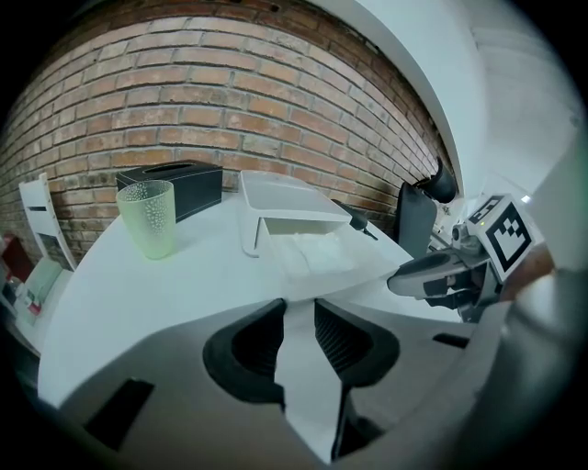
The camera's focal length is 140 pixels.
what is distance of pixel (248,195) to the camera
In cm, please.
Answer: approx. 20.8 cm
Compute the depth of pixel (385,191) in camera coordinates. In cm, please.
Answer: approx. 68.2 cm
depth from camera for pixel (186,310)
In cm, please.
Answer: approx. 11.4 cm
